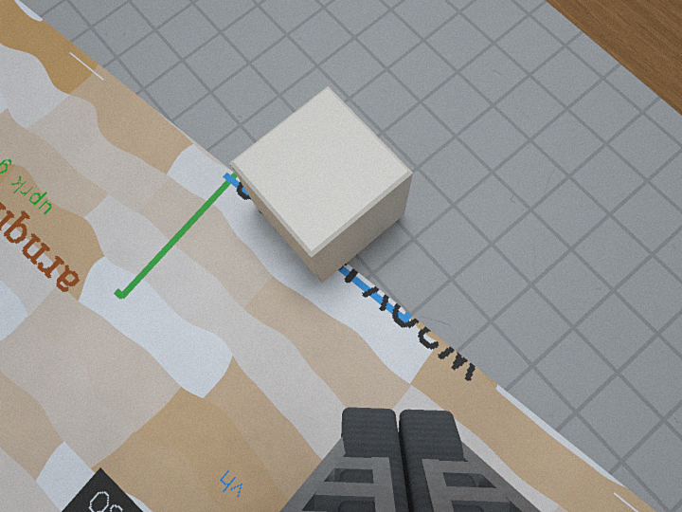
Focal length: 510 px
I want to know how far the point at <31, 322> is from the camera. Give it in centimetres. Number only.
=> 23.5
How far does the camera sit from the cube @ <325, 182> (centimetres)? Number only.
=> 19.2
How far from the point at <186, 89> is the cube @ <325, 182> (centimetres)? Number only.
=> 11.8
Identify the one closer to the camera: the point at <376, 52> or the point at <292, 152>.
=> point at <292, 152>
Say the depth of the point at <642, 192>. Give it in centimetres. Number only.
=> 23.8
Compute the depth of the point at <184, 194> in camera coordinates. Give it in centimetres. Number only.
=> 24.7
